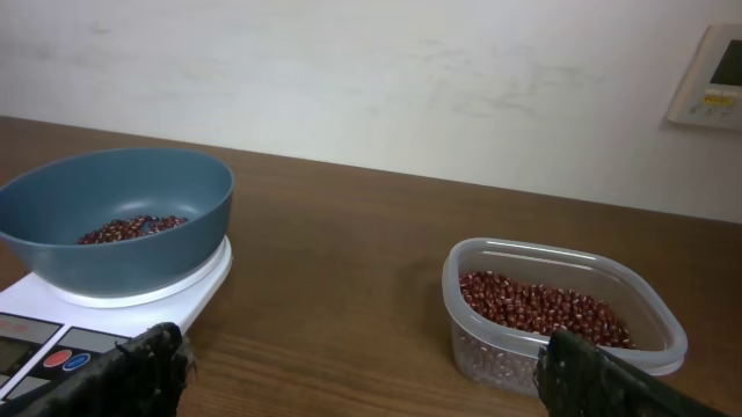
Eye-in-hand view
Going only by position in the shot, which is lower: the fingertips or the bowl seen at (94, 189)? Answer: the fingertips
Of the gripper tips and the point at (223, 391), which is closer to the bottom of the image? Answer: the point at (223, 391)
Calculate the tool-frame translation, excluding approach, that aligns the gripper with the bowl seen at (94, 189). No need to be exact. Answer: left 0.26m / down 0.06m
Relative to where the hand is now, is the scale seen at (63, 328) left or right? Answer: left
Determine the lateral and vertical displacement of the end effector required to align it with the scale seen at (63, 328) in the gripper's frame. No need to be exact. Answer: left 0.23m / down 0.12m
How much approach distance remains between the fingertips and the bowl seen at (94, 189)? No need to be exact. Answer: 0.25m
